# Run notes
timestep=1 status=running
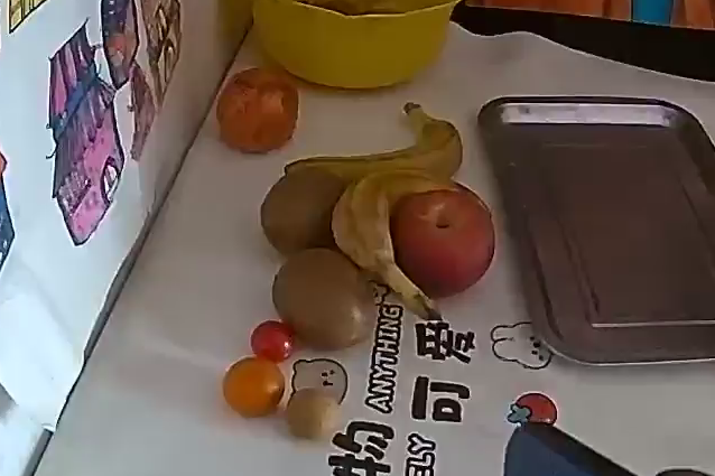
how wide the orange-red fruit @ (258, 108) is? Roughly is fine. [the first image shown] Looks like 6 centimeters.
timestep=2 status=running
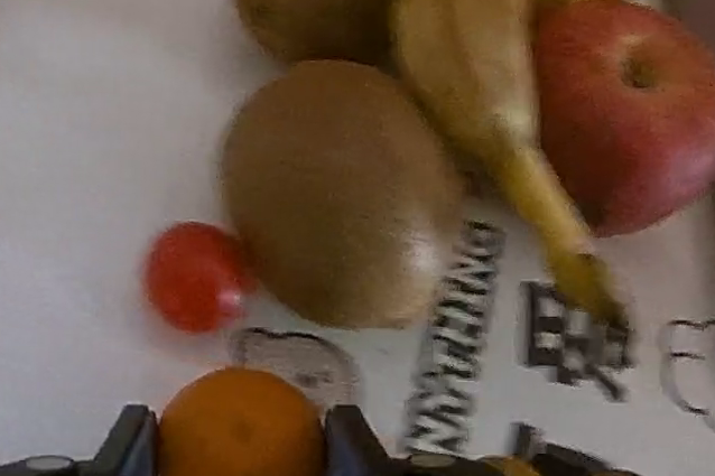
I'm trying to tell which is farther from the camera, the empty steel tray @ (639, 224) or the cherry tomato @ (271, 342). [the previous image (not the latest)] Farther: the empty steel tray
